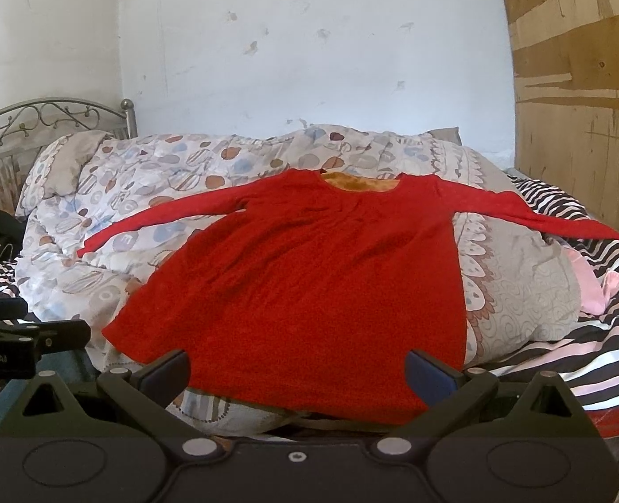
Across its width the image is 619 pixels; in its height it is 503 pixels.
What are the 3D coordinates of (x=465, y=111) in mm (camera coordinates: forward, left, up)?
(1458, -800, 724)

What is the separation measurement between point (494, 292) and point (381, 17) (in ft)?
5.468

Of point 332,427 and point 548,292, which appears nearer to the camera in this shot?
point 332,427

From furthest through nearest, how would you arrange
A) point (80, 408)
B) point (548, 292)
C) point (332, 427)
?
point (548, 292), point (332, 427), point (80, 408)

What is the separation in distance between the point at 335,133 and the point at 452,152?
1.117 ft

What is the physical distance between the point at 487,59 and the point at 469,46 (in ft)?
0.367

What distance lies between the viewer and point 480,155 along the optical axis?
0.855 metres

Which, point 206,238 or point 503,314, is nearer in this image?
point 503,314

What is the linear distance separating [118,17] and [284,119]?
151.2 cm

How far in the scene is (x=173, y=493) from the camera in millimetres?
39

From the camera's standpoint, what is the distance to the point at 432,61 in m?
1.401

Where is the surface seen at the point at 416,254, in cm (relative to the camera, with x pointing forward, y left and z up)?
(34.1, -11.3, -0.2)

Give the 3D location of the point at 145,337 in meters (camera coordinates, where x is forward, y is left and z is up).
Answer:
(0.315, 0.174, -0.090)

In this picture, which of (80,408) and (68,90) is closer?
(80,408)

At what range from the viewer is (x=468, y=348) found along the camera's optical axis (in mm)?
242

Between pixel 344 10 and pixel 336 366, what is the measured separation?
70.05 inches

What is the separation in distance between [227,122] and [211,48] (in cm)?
48.8

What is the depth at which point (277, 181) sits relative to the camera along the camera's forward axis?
0.689 meters

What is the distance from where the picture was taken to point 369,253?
0.358m

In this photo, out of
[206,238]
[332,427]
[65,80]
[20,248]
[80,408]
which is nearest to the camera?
[80,408]

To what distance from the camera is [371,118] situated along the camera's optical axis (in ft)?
5.271

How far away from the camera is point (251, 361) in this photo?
0.878ft

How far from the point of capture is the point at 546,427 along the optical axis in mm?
51
